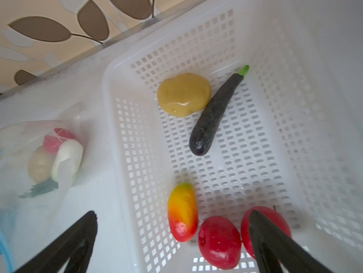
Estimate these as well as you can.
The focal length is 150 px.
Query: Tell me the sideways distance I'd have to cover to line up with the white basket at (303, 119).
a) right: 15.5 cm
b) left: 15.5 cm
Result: a
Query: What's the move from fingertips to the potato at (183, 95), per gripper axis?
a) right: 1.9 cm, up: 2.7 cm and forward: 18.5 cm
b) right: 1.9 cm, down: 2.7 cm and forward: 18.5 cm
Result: a
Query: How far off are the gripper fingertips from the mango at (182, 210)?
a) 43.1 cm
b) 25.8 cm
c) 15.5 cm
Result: c
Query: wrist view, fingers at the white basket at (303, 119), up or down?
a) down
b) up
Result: b
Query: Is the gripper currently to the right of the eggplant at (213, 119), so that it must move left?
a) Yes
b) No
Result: b
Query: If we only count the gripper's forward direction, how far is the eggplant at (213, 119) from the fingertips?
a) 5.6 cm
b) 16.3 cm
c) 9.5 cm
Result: b
